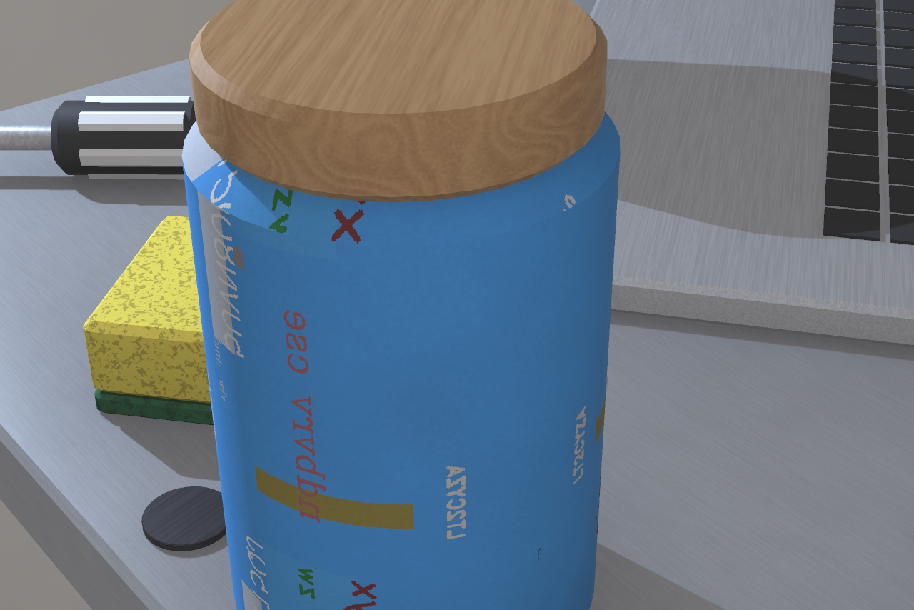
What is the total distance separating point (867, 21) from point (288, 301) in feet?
1.288

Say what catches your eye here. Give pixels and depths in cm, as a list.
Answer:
- screwdriver (112, 136): 46.4 cm
- coin (185, 518): 33.1 cm

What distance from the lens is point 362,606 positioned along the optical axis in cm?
26.4

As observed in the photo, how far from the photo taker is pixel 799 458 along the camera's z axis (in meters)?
0.352

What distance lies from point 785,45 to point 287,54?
0.347 m

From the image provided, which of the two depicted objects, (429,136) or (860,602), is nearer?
(429,136)

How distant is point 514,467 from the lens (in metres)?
0.253

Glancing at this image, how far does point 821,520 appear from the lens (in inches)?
13.09

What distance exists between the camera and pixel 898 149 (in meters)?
0.466

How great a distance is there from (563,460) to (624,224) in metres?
0.176

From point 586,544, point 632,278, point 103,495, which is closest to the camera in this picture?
point 586,544

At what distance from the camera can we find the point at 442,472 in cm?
24.7

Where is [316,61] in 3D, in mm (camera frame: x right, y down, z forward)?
(-23, -39, 234)

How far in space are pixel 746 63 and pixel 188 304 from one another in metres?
0.257

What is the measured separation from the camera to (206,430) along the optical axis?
36.3 cm

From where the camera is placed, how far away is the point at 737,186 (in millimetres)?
447

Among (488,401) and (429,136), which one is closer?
(429,136)

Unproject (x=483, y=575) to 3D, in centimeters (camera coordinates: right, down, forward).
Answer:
(0.5, 4.9, 26.3)
